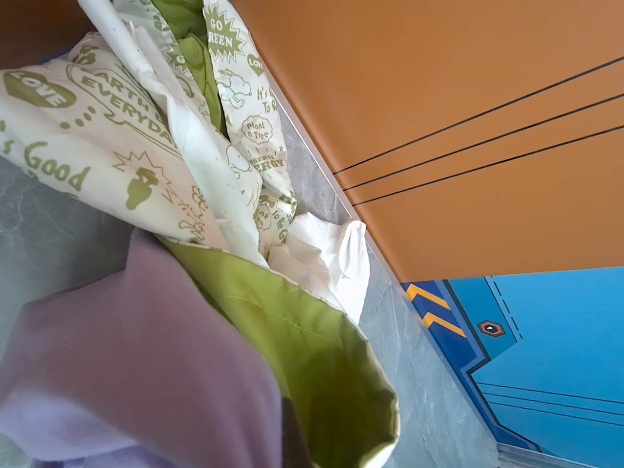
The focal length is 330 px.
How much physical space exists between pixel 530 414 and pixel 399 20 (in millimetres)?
853

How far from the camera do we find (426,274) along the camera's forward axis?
0.705 m

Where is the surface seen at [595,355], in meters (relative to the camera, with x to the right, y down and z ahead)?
(0.487, 0.197, 0.646)

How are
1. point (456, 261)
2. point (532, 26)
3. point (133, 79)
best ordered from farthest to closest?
point (456, 261), point (532, 26), point (133, 79)

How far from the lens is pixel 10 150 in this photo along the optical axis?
11.1 cm

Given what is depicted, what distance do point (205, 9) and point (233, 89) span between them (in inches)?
3.15

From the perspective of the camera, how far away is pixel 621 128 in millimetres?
424

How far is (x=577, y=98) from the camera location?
42.1 cm

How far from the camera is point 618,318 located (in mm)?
582

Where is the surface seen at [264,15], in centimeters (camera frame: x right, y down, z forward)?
(-7.7, -31.8, 50.3)

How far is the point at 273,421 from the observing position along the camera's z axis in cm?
8.1

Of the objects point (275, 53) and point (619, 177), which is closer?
point (619, 177)

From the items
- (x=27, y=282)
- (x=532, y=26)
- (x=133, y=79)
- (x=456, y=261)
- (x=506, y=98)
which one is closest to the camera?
(x=133, y=79)

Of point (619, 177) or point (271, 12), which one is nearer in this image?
point (619, 177)

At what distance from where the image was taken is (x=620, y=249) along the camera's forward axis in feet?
1.680

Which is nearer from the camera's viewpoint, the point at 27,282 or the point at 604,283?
the point at 27,282

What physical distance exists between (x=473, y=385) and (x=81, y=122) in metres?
0.964

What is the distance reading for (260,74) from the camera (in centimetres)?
40.5

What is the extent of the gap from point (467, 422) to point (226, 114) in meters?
0.838

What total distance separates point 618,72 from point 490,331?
479 mm

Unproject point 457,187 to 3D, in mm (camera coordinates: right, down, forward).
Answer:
(224, -69, 554)

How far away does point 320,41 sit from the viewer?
1.619 feet

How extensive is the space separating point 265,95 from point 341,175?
0.260 m
